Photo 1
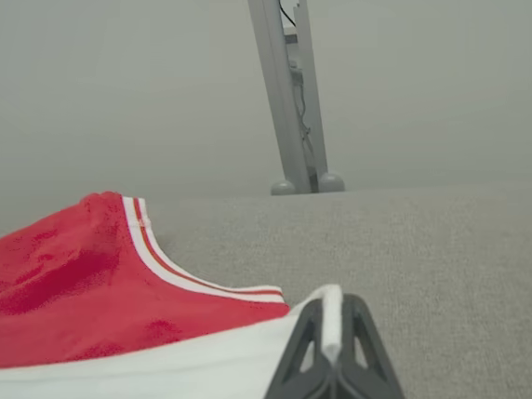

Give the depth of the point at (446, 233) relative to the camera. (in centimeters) From where the picture was taken, the point at (446, 233) is about 30.2 cm away.
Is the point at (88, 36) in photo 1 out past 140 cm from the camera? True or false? false
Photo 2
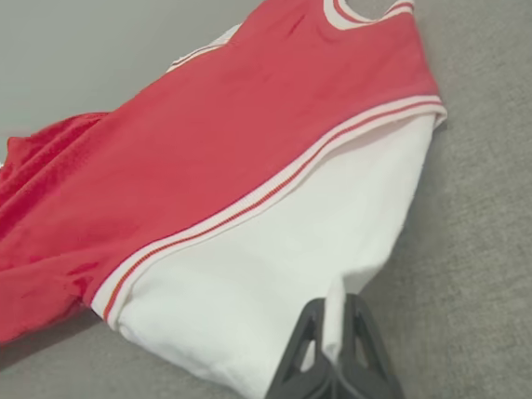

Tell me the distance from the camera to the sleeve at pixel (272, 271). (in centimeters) The sleeve at pixel (272, 271) sits 16.9 cm from the camera.
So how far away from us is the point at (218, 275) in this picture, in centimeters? The photo places the point at (218, 275) at a depth of 17.9 cm.
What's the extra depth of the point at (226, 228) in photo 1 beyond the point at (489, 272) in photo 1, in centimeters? From the viewpoint, the point at (226, 228) in photo 1 is farther than the point at (489, 272) in photo 1 by approximately 11.2 cm.
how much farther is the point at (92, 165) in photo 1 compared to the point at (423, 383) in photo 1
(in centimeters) Behind the point at (423, 383) in photo 1, at a greater camera distance, sits the point at (92, 165) in photo 1, by 57.7 cm.
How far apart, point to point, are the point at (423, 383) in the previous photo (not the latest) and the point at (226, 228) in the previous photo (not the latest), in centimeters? The direct distance between the point at (423, 383) in the previous photo (not the latest) and the point at (226, 228) in the previous photo (not the latest) works out to 21.0 cm.
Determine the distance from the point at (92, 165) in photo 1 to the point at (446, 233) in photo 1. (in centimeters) The point at (92, 165) in photo 1 and the point at (446, 233) in photo 1 are 61.2 cm apart.
